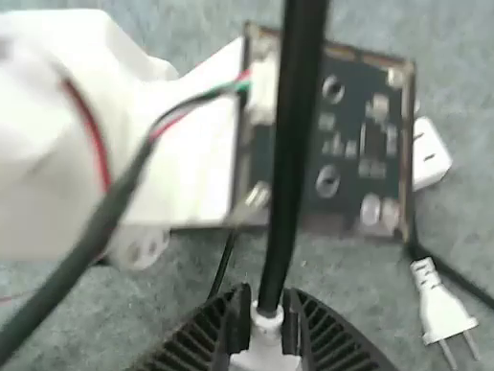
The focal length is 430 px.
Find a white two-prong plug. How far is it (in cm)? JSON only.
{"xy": [445, 318], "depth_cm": 21.0}
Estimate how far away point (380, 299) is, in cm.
22.1
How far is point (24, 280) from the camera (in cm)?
20.9
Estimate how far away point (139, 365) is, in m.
0.092
